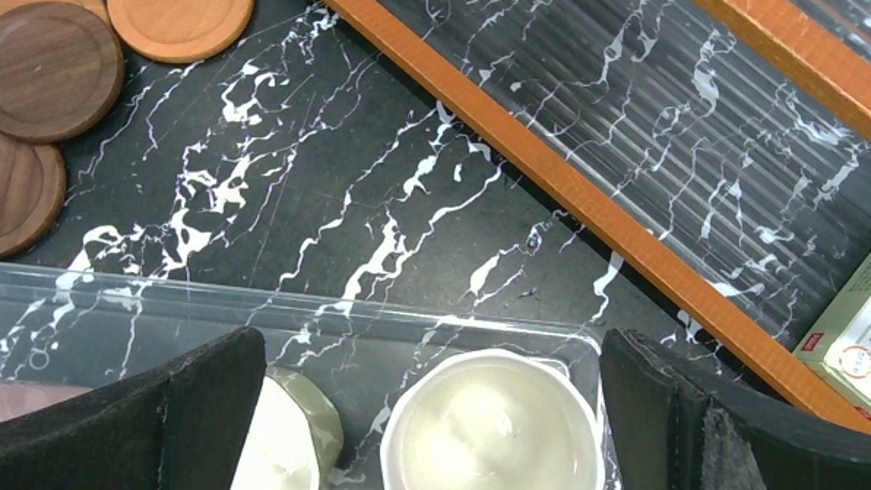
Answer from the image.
<question>In a per-half count of items, which half's total, right or left, does the small box @ column 865, row 347 add to?</question>
<answer>Right.</answer>
<question>If the two vertical halves of the frame changed places, would the part of the small box @ column 865, row 347 be found to the right of the centre line?</question>
<answer>No.</answer>
